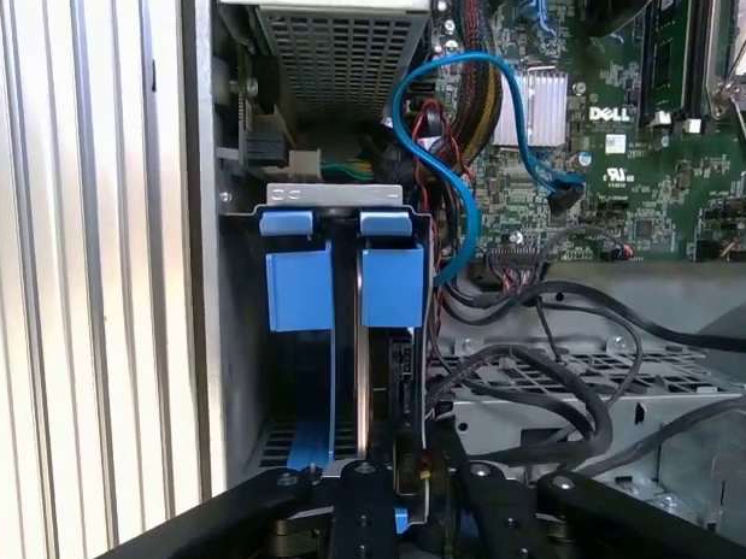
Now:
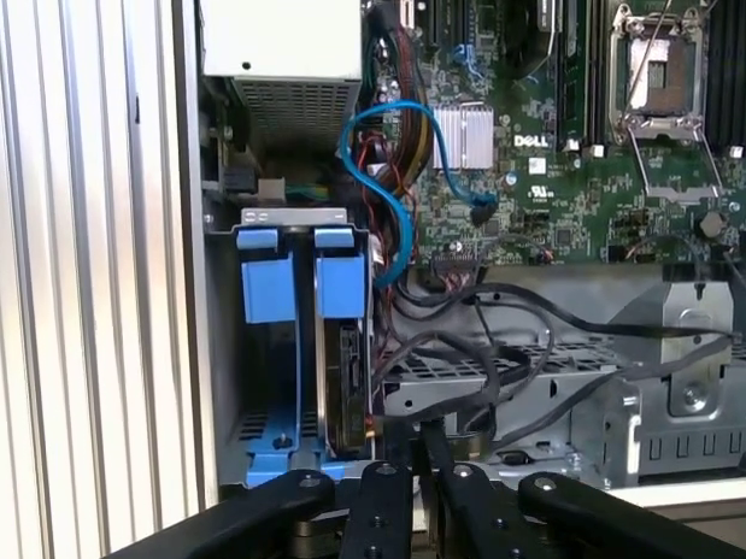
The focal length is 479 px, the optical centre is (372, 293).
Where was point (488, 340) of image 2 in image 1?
[550, 348]
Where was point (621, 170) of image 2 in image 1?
[717, 150]
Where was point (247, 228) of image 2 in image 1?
[274, 209]
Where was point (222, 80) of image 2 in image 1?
[244, 11]
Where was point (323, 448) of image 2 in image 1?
hidden
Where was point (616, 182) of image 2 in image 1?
[710, 165]
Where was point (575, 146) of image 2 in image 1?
[666, 119]
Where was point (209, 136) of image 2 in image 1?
[228, 91]
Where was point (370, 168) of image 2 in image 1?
[421, 142]
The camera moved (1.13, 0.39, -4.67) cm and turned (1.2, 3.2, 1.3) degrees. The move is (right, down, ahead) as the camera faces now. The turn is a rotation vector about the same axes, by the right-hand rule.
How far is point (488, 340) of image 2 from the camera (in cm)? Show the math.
In image 1: (550, 348)
Lens distortion: small
With the camera's turn undone = (550, 348) rotated by (-1.2, -3.2, -1.3) degrees = (522, 353)
Parallax in x = 522 - 488 = 34 px
Pixels from centre = 522 - 372 = 150 px
Depth = (focal length * move right - pixels from centre * move ahead) / parallax = (479 * 1.13 - 150 * (-4.67)) / 34 = (541.27 - (-700.5)) / 34 = 1241.77 / 34 = 36.5 cm
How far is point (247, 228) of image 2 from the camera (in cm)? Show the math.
In image 1: (274, 209)
Lens distortion: small
With the camera's turn undone = (274, 209) rotated by (-1.2, -3.2, -1.3) degrees = (244, 221)
Parallax in y = 221 - 228 = -7 px, too small to triangulate
Depth ≈ 20.0 cm
